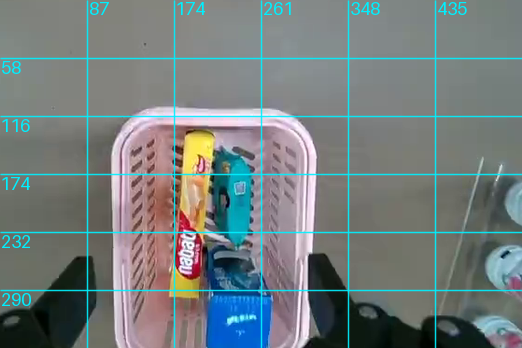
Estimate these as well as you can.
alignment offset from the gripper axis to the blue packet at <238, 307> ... right: 2.1 cm, down: 13.4 cm
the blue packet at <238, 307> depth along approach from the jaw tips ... 17.1 cm
